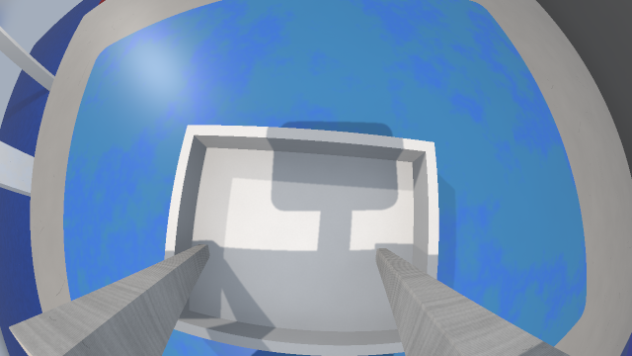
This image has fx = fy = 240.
- For this photo, is the spot at pixel (82, 97) or the tray at (300, 234) closer to the camera?
- the tray at (300, 234)
- which of the spot at pixel (544, 155) and the spot at pixel (254, 227) does the camera see from farther away
- the spot at pixel (544, 155)
- Let me know the depth of the spot at pixel (164, 22). Report lengths in centimetres.
- approx. 16.2 cm
- Say the depth of the spot at pixel (451, 180). Report lengths in centimetres.
- approx. 12.8 cm
- For this image, determine the depth of the spot at pixel (316, 16). Report lengths in centimetres.
- approx. 16.0 cm
- Depth estimate for the spot at pixel (89, 112), please. Report lengths in centimetres.
- approx. 13.6 cm
